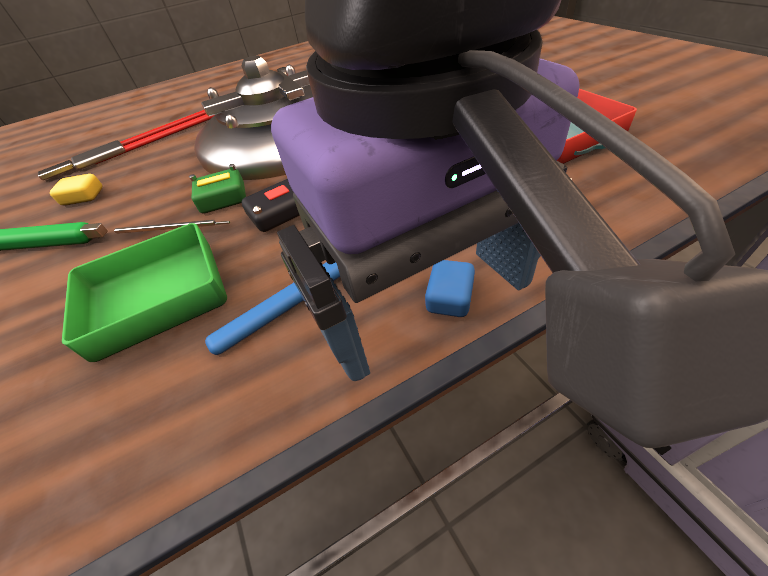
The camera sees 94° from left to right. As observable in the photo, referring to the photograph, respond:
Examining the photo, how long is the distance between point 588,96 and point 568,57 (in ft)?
0.839

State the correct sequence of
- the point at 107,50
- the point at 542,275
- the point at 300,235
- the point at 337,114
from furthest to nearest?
the point at 107,50 > the point at 542,275 > the point at 300,235 > the point at 337,114

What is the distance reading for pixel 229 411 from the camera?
0.923 feet

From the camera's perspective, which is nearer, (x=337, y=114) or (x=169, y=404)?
(x=337, y=114)

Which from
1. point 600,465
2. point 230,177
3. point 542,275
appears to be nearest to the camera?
point 542,275

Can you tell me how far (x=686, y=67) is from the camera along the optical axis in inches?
23.55

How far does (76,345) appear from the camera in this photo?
12.04 inches

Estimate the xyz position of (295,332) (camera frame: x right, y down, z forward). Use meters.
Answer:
(-0.080, 0.040, 0.325)

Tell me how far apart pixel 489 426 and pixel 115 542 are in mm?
926

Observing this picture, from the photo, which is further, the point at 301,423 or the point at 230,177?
the point at 230,177

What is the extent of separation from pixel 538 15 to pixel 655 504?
1118mm

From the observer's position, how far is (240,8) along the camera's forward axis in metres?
1.870

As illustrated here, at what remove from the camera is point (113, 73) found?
178.8 centimetres

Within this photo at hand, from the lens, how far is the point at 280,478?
24.0cm

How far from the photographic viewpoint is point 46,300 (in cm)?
39.2

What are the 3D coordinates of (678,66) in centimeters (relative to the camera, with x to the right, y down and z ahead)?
(49.2, -37.0, 60.4)

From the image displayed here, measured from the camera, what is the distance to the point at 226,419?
27.7cm

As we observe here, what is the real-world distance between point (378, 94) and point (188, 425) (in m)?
0.284

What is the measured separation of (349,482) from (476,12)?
104.3 cm

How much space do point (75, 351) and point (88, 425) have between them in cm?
6.7

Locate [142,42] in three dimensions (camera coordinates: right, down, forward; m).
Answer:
(-1.181, -1.201, 1.769)

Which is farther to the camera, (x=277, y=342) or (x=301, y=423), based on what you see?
(x=277, y=342)

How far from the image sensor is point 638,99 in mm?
543
